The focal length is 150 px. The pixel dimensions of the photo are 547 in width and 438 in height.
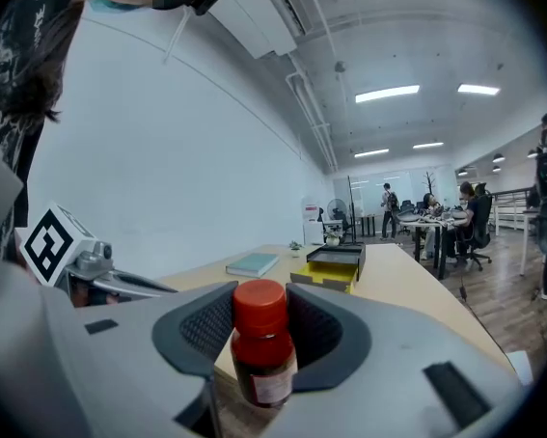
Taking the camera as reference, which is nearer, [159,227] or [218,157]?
[159,227]

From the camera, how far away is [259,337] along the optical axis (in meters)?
0.085

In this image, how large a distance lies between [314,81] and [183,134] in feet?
10.740

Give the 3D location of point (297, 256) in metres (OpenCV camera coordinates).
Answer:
(0.144, 0.221, 0.855)

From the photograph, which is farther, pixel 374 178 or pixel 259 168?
pixel 374 178

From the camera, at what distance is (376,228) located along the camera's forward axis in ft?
15.670

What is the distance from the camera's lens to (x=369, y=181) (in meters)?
4.841

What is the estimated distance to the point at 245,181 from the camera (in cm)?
123.5

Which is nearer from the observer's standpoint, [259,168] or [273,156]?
[259,168]

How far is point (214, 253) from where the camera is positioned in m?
0.881

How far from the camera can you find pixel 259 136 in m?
1.518

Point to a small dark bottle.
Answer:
(262, 347)

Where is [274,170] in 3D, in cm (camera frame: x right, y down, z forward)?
(1.7, -61.3, 177.2)

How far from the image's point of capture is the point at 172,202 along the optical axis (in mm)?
659

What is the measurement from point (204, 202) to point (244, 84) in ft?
5.242

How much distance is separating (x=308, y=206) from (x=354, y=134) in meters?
4.108

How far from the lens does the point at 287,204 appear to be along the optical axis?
2021 mm

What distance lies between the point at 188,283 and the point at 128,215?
40.0 centimetres
